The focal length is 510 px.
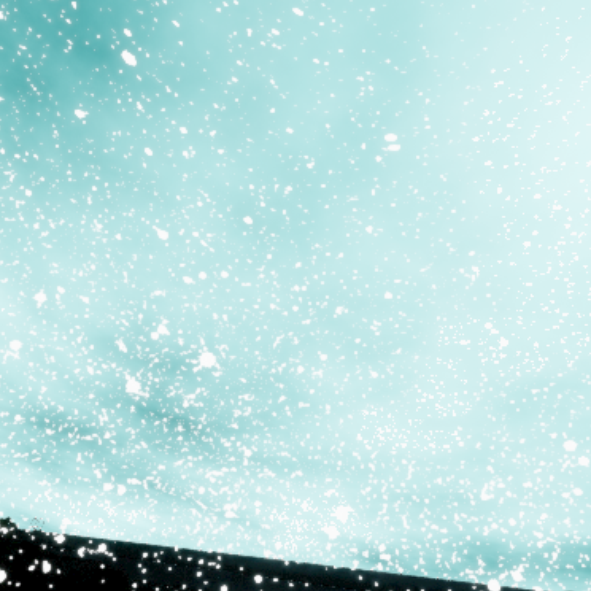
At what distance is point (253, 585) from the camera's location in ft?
97.2

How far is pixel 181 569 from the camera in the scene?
3212 cm

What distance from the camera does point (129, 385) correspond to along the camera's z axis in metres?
6.05

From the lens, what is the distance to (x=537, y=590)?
1361 centimetres

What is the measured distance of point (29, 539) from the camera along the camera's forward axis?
38.9 meters

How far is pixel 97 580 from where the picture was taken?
27011 millimetres

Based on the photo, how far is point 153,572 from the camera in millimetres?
32781

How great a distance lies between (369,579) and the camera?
2727 cm

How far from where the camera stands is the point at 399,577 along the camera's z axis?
26759mm
